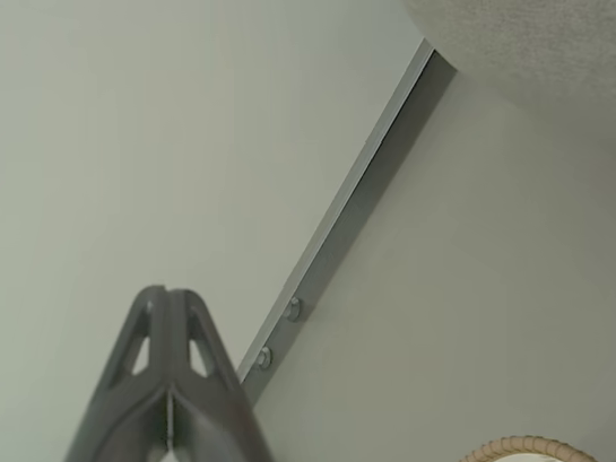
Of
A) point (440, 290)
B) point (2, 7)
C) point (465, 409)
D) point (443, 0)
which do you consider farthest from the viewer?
point (440, 290)

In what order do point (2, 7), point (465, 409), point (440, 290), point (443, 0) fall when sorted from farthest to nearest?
point (440, 290), point (465, 409), point (2, 7), point (443, 0)

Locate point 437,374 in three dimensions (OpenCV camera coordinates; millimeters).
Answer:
(137, 158, 658)

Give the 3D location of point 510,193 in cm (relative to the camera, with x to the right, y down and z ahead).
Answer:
(20.2, -3.7, 65.1)

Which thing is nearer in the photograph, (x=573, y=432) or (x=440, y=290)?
(x=573, y=432)

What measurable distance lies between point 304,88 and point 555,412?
41.0 cm

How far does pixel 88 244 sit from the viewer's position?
2.158ft

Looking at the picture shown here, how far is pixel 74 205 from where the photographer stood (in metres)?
0.627

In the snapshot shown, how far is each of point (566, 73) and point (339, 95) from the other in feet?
1.424

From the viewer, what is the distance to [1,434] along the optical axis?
2.422 feet

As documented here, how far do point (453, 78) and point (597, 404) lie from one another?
0.417 metres

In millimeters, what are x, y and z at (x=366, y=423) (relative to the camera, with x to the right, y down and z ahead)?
(70, 238, 718)

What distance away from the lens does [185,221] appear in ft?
2.284

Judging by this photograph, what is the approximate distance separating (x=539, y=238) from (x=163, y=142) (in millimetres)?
398

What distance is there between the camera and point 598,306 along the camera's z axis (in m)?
0.545

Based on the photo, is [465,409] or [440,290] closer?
[465,409]

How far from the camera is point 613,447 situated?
0.501 metres

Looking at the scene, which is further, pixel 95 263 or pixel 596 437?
pixel 95 263

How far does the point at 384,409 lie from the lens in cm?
70.1

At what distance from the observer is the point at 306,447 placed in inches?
31.36

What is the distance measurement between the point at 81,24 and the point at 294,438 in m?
0.627

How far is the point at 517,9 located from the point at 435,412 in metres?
0.471

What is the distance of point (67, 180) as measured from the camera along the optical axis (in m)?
0.609
